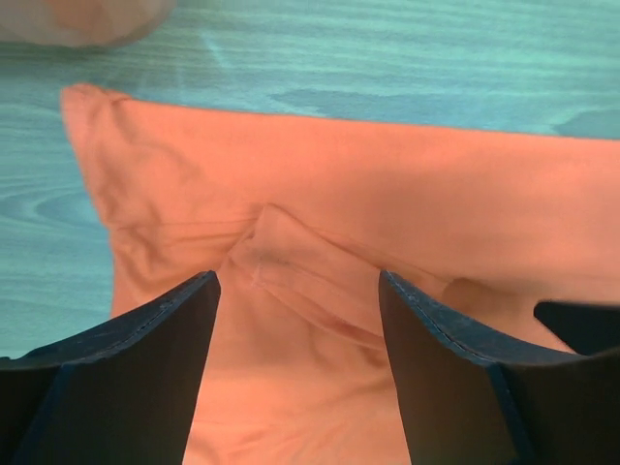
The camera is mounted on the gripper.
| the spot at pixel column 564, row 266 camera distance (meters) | 0.263 |
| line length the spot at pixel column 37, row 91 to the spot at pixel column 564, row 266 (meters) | 0.358 |
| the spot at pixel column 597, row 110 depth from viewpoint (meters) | 0.256 |
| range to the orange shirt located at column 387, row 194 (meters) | 0.248 |
